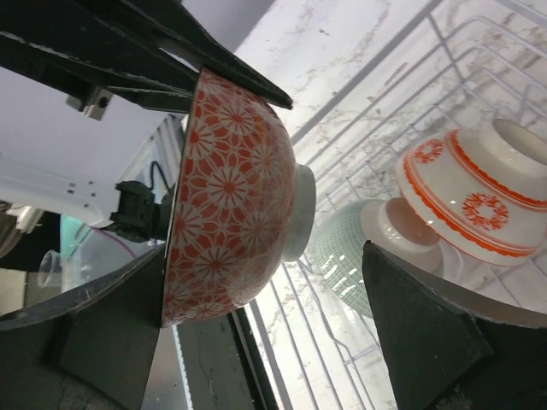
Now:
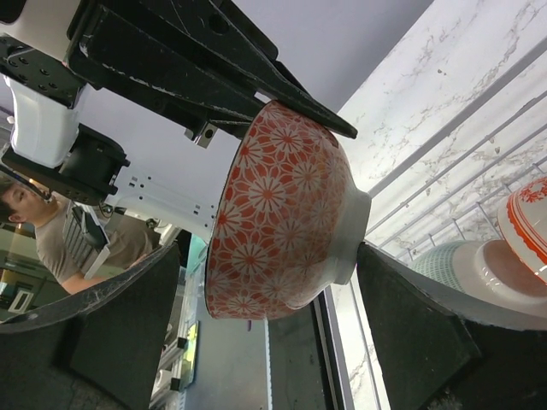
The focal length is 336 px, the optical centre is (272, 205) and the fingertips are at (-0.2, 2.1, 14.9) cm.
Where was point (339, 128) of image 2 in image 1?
[277, 99]
